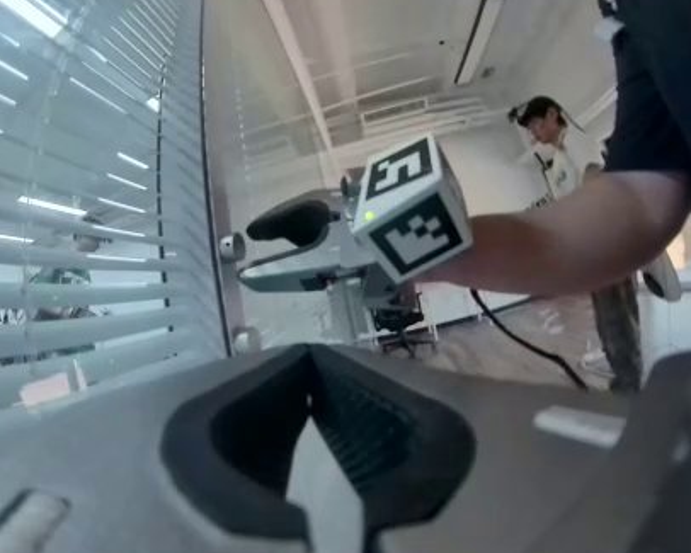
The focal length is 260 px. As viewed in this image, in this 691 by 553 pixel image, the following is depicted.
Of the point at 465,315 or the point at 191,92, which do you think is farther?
the point at 465,315

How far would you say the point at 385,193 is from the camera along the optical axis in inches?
6.08

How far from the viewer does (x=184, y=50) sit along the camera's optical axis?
20.8cm

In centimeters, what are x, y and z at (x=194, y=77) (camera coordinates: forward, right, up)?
(22.8, -18.8, 25.4)

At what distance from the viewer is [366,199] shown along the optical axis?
6.42 inches

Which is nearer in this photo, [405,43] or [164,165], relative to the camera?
[164,165]

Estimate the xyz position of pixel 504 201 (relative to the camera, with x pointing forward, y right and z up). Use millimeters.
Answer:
(3224, 2181, 904)

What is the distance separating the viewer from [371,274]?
21.3 centimetres

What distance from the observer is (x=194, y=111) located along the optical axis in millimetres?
230

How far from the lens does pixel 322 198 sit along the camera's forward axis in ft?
0.761

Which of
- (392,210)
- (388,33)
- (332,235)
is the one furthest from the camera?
(388,33)

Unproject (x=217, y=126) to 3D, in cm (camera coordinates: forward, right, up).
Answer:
(27.6, -16.9, 19.9)

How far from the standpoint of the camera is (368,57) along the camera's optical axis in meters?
2.248

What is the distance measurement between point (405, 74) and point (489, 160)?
5.348 feet

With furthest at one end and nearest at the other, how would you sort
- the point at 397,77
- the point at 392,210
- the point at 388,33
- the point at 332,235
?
the point at 397,77
the point at 388,33
the point at 332,235
the point at 392,210

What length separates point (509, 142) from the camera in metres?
3.141

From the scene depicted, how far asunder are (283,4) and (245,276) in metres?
2.589

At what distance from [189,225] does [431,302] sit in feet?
11.804

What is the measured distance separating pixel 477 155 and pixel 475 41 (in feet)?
5.795

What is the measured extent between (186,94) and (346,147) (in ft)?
10.780

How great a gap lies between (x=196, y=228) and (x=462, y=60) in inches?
114.10

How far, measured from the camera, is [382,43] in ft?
6.805
